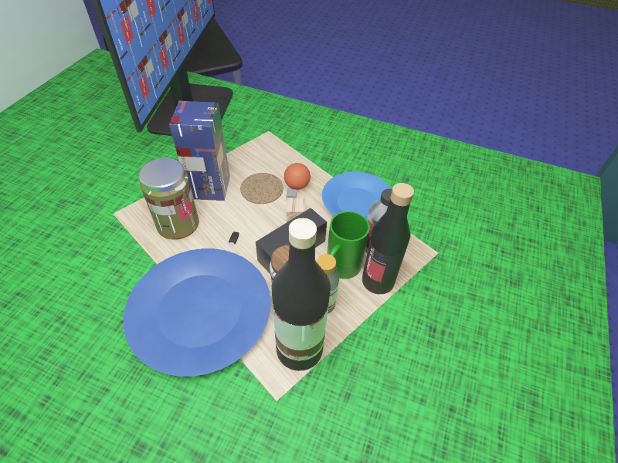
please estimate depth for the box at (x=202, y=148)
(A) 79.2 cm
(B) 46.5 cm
A
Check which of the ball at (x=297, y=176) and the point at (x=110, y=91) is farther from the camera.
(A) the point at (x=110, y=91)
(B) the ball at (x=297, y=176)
A
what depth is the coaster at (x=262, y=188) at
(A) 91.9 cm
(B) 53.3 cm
A
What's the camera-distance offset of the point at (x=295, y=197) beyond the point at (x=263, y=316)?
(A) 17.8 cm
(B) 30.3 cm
A
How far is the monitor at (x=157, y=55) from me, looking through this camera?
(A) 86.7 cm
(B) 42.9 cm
A
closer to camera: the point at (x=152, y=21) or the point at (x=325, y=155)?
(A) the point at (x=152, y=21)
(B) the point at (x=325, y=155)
A
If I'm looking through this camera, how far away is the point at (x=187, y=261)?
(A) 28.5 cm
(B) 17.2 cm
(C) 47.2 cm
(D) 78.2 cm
D
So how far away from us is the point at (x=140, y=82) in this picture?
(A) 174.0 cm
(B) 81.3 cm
B
